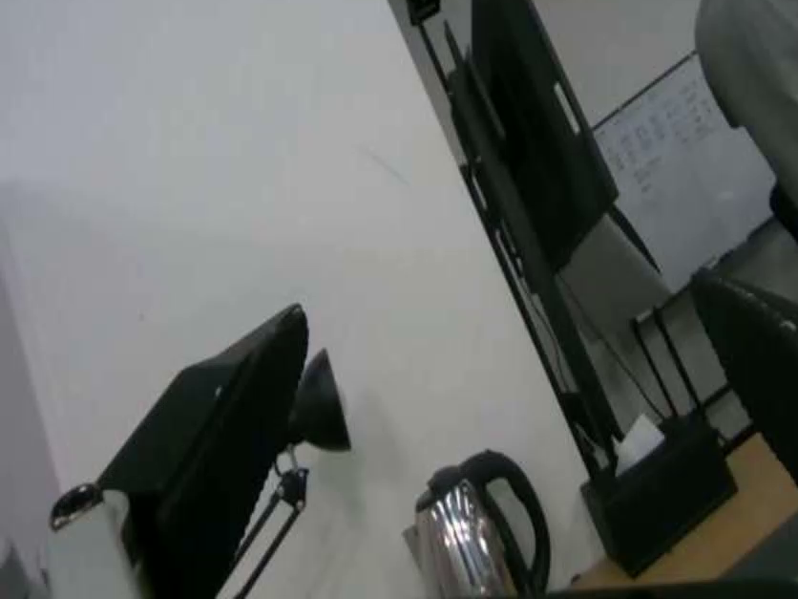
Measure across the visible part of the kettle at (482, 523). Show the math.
True size ≈ 20.5 cm
Edges: (417, 526), (545, 521)
Size in the image = √((545 − 417)² + (526 − 521)²) = 128 px
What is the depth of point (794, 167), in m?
1.174
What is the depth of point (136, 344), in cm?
84.6
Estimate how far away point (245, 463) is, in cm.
9.2
